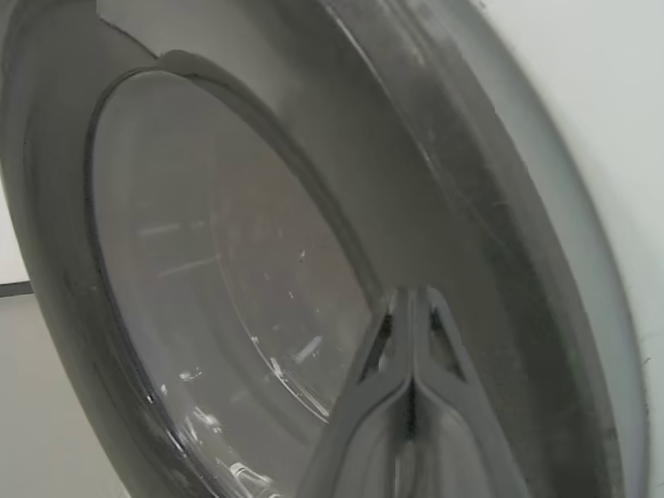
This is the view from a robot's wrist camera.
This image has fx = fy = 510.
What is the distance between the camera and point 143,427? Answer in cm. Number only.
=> 38.1
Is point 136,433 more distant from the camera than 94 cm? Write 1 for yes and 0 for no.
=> 0
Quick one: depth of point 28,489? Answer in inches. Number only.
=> 36.2
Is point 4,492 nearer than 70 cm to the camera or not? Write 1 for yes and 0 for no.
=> 0
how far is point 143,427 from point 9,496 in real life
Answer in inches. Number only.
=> 28.1
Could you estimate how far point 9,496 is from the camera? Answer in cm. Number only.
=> 90.7
